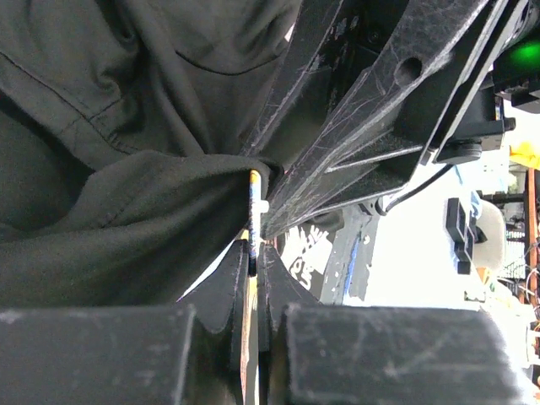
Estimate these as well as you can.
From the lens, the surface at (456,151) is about 0.390 meters away.
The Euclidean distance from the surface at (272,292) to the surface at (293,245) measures 0.222 meters.
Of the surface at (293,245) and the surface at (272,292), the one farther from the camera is the surface at (293,245).
